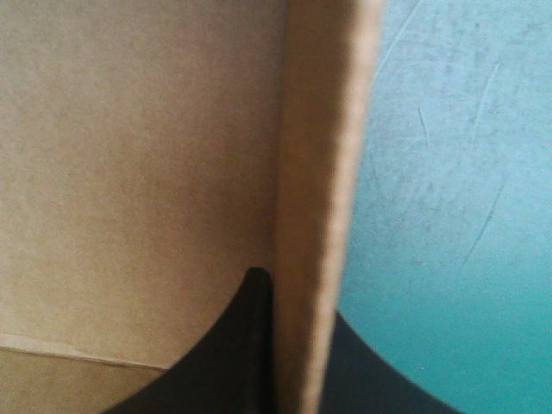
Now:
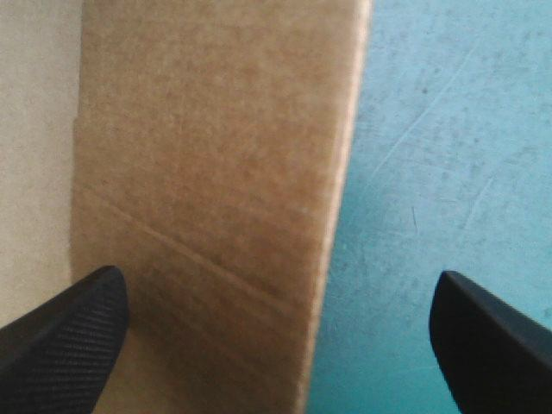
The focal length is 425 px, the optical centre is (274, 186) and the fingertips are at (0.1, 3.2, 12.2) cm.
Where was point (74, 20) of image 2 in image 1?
out of view
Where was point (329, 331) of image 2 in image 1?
[349, 249]
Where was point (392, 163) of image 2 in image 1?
[391, 65]
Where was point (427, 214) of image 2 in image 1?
[435, 113]
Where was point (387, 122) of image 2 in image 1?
[381, 21]
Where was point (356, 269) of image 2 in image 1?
[368, 183]
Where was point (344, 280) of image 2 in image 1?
[357, 196]
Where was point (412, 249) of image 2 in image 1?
[424, 152]
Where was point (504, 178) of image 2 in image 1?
[510, 61]
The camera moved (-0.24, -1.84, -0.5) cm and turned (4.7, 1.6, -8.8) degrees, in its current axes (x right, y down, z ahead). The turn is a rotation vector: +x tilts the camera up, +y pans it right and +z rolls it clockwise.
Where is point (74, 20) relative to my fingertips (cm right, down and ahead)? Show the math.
Match in image 1: out of view, so can't triangulate
Depth by eye ≈ 17.9 cm
Right of the camera ≈ -8.3 cm
Down from the camera ≈ -6.9 cm
Offset = (right, down, depth) − fingertips = (-8.3, -6.9, 17.9) − (0.1, 3.2, 12.2) = (-8.4, -10.1, 5.7) cm
Between the fingers? no
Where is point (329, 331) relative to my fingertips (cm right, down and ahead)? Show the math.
Match in image 1: (349, 249)
Lens distortion: small
Without the rotation = (349, 249) rotated by (-4.7, -1.6, 8.8) degrees = (325, 295)
Shift in y = 295 − 331 = -36 px
Pixels from centre = 295 − 186 = 109 px
Depth = (focal length × move down − pixels from centre × move ahead) ÷ shift = (425 × (-1.84) − 109 × (-0.5)) ÷ (-36) = (-782 − (-54.5)) ÷ (-36) = -727.5 ÷ (-36) = 20.2 cm
Right of the camera = (x − centre x) × depth ÷ focal length = (329 − 274) × 20.2 ÷ 425 = 2.6 cm
Down from the camera = (y − centre y) × depth ÷ focal length = (331 − 186) × 20.2 ÷ 425 = 6.9 cm
Offset = (right, down, depth) − fingertips = (2.6, 6.9, 20.2) − (0.1, 3.2, 12.2) = (2.5, 3.7, 8.0) cm
Between the fingers? no
